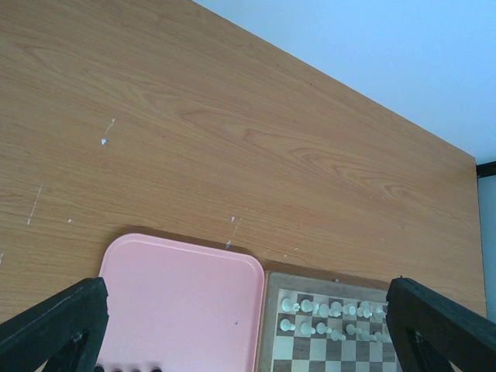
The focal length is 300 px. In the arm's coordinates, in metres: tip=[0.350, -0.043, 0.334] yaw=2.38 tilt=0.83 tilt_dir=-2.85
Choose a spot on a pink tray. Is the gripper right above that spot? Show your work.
Pink tray: pixel (184, 301)
Going straight down, the gripper lands at: (123, 275)
Gap right in the picture ~ 0.078 m
Gap up in the picture ~ -0.034 m
Picture right, in the arm's axes = (cos(yaw), sin(yaw)) = (cos(2.38), sin(2.38)) = (-0.724, 0.690)
Picture up, in the arm's axes = (-sin(yaw), cos(yaw)) = (-0.690, -0.724)
Move = gap right * picture right + gap up * picture up = 0.078 * (-0.724, 0.690) + (-0.034) * (-0.690, -0.724) = (-0.033, 0.078) m
New position = tip + move = (0.350, -0.043) + (-0.033, 0.078) = (0.317, 0.035) m
Length of the move = sqrt((-0.033)**2 + 0.078**2) = 0.085 m
Lined up (within 0.02 m)? 0.085 >= 0.02, so no
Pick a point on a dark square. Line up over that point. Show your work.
Dark square: pixel (302, 342)
Going straight down, the gripper lands at: (123, 275)
Gap right in the picture ~ 0.250 m
Gap up in the picture ~ -0.096 m
Picture right, in the arm's axes = (cos(yaw), sin(yaw)) = (cos(2.38), sin(2.38)) = (-0.724, 0.690)
Picture up, in the arm's axes = (-sin(yaw), cos(yaw)) = (-0.690, -0.724)
Move = gap right * picture right + gap up * picture up = 0.250 * (-0.724, 0.690) + (-0.096) * (-0.690, -0.724) = (-0.115, 0.242) m
New position = tip + move = (0.350, -0.043) + (-0.115, 0.242) = (0.235, 0.199) m
Length of the move = sqrt((-0.115)**2 + 0.242**2) = 0.268 m
Already lined up (within 0.02 m)? 0.268 >= 0.02, so no
